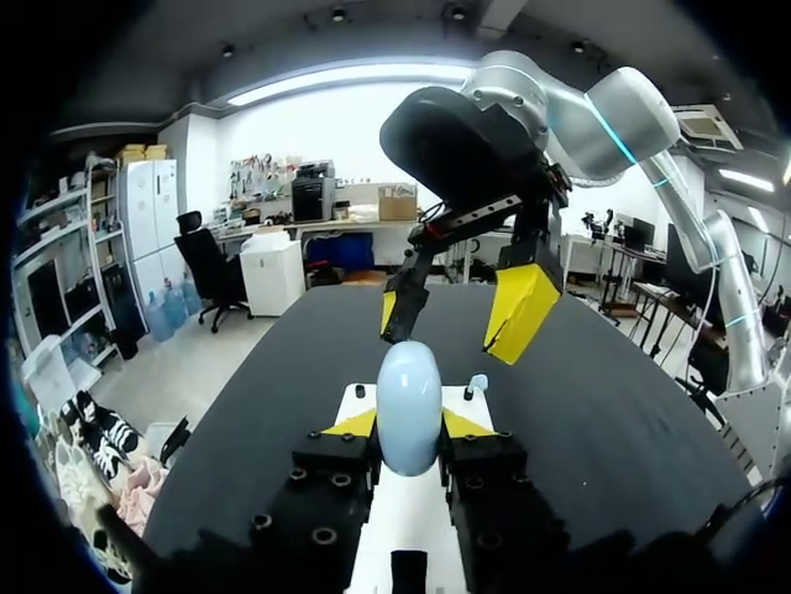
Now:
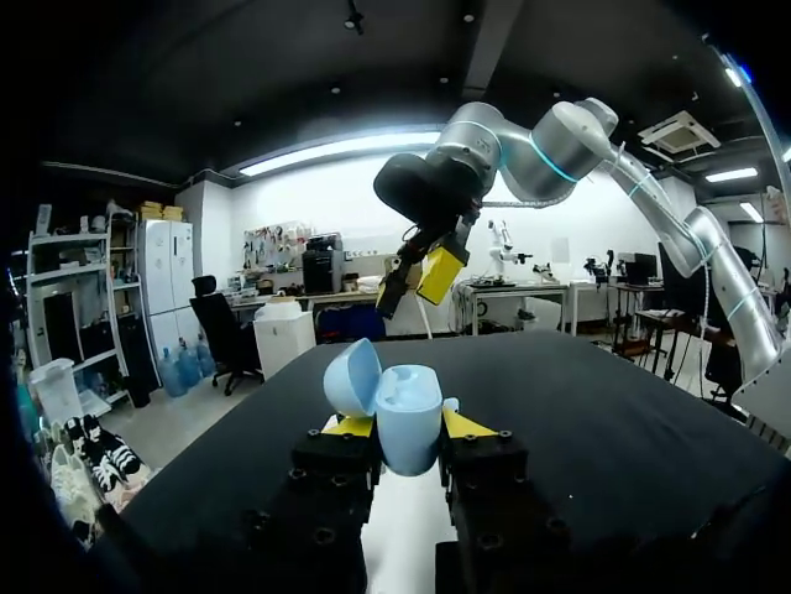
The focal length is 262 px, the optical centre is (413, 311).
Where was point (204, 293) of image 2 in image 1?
[189, 230]
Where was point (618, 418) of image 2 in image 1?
[624, 405]
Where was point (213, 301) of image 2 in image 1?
[198, 238]
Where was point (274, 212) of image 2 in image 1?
[263, 139]
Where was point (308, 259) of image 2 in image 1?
[298, 187]
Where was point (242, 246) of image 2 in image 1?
[229, 177]
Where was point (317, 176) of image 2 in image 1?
[310, 103]
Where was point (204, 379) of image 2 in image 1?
[190, 317]
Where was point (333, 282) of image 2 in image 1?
[322, 210]
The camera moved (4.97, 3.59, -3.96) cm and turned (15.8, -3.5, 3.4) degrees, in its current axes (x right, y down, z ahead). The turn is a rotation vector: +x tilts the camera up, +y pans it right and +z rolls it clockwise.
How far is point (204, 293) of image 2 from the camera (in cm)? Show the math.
In image 1: (189, 230)
Lens distortion: too large to triangulate
Depth ~ 166.4 cm
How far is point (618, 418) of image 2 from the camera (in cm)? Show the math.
In image 1: (624, 405)
Lens distortion: too large to triangulate
Depth ~ 22.9 cm
